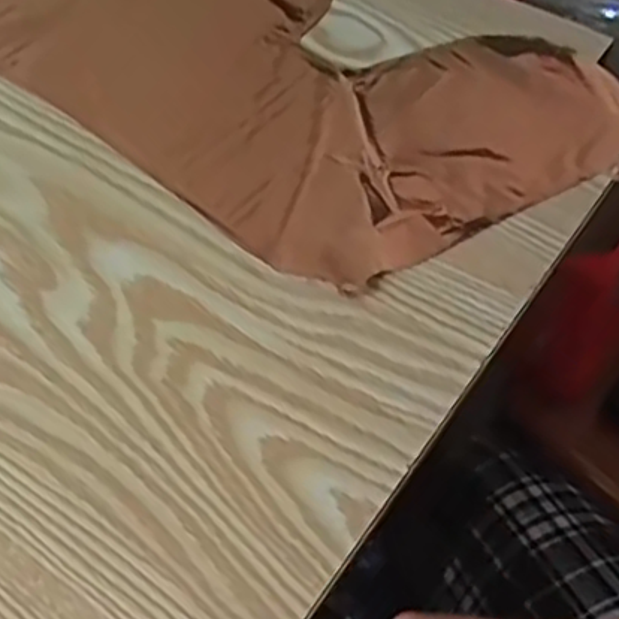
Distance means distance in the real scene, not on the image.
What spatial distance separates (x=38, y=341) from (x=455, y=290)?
18.0 cm

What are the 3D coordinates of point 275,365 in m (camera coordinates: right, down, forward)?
(-0.014, 0.023, 0.365)

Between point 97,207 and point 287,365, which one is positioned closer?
point 287,365

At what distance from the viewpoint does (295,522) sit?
0.325 metres

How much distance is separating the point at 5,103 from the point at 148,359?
184 mm

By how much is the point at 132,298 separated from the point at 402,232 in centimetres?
12.6

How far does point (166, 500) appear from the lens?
0.328 m

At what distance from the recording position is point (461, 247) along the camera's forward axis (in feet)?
1.334

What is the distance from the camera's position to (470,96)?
466mm

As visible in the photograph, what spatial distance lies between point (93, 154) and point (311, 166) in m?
0.109

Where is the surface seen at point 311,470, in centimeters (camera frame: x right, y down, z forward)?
(0.1, 6.1, 33.8)

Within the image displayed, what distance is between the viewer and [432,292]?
39.2 centimetres

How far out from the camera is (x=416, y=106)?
18.09 inches

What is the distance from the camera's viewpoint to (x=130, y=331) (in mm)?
373

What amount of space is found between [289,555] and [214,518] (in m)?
0.030

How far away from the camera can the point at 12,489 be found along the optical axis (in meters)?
0.328

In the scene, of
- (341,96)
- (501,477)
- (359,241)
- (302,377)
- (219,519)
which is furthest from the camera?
(501,477)

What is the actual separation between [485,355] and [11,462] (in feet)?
0.638

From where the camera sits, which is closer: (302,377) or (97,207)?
(302,377)

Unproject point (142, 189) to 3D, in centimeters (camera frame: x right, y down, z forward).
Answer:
(-8.0, -5.8, 42.2)

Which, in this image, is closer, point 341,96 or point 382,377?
point 382,377

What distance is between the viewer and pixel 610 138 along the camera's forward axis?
453 millimetres

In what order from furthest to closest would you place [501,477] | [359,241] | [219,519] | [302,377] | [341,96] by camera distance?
[501,477] → [341,96] → [359,241] → [302,377] → [219,519]
